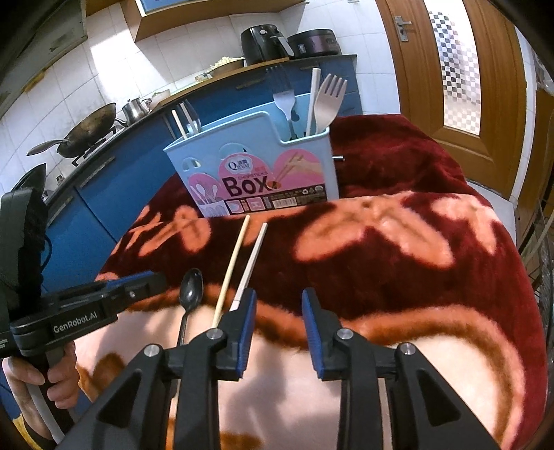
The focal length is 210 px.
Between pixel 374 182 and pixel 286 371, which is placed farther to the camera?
pixel 374 182

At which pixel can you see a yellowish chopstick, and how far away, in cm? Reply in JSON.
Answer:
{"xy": [230, 269], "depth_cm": 18.6}

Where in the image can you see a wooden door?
(461,69)

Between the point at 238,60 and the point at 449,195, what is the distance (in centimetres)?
106.4

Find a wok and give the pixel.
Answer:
[87, 128]

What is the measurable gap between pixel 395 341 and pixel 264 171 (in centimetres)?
18.9

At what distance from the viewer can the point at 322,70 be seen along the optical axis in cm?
85.8

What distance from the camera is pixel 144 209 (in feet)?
1.272

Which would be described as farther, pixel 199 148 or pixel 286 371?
pixel 199 148

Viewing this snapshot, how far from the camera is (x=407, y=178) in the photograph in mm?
226

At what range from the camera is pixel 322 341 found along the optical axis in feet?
0.253

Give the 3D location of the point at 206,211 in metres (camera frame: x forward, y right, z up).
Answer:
(0.275, -0.096, 0.039)

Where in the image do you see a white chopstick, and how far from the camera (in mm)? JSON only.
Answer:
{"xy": [250, 267], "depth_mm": 181}

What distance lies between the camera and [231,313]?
0.319 feet

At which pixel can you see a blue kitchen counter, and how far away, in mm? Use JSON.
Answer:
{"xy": [114, 166], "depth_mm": 499}

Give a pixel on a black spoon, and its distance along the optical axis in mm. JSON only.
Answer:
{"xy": [189, 294], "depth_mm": 172}

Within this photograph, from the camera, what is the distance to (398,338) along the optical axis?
107 millimetres

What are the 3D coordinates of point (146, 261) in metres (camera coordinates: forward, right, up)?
(0.249, -0.178, -0.028)

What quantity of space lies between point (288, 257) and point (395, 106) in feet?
4.727

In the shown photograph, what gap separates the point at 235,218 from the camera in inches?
9.83

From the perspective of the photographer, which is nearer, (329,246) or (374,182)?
(329,246)

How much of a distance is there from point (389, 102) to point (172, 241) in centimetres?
148.2

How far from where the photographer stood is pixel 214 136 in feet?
0.615
